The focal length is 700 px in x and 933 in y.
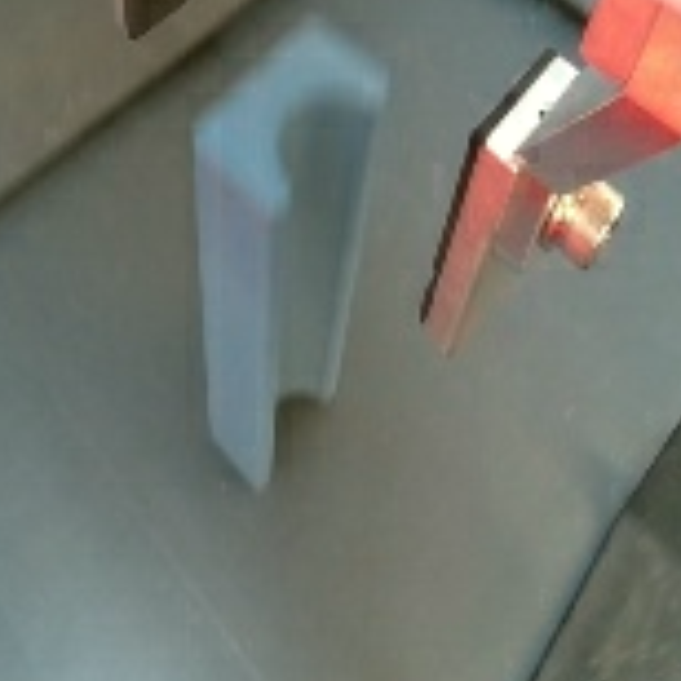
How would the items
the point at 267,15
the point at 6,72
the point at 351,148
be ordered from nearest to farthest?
the point at 351,148, the point at 6,72, the point at 267,15

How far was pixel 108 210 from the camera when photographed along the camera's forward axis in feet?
0.827

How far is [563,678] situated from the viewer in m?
0.198

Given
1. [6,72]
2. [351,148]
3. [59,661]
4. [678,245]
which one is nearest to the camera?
[351,148]

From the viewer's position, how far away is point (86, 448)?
21.3cm

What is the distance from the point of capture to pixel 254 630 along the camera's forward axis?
0.198 metres

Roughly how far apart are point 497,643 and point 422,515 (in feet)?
0.109

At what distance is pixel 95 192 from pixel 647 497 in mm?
201

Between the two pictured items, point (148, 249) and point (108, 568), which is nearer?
point (108, 568)

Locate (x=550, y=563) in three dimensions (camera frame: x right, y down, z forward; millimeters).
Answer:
(61, 49, 219)

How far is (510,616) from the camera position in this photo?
21.0 centimetres

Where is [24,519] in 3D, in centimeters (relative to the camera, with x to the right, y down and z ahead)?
(-9.5, 4.1, 20.1)

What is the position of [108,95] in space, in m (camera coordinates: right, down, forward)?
(-0.092, -0.073, 0.261)

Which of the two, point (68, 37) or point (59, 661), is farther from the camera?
point (68, 37)

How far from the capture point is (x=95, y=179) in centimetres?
25.7

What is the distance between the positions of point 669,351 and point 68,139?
8.86 inches

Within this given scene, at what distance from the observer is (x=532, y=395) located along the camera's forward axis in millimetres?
242

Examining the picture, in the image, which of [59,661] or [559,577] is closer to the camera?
[59,661]

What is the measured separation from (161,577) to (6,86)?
0.145m

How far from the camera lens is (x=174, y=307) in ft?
0.782

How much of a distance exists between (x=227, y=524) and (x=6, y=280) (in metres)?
0.105

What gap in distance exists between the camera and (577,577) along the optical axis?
218 millimetres

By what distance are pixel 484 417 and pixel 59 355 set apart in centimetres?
14.2
